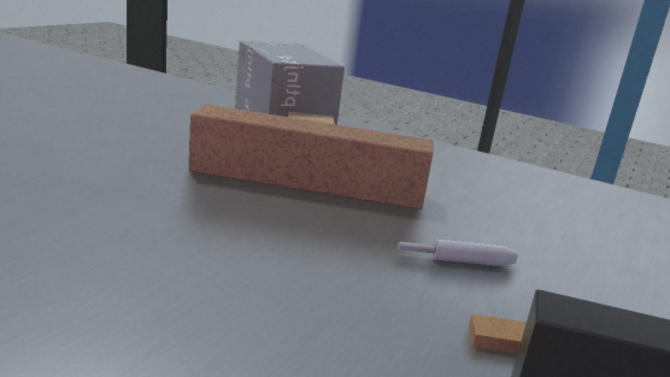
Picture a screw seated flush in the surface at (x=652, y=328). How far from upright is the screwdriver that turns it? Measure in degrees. 0
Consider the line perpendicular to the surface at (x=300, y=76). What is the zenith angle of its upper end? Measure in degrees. 90
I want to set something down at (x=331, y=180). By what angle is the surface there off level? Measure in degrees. 90
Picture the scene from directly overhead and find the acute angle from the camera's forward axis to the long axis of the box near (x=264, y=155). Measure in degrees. 85
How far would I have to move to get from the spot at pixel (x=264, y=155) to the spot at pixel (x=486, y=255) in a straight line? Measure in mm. 140
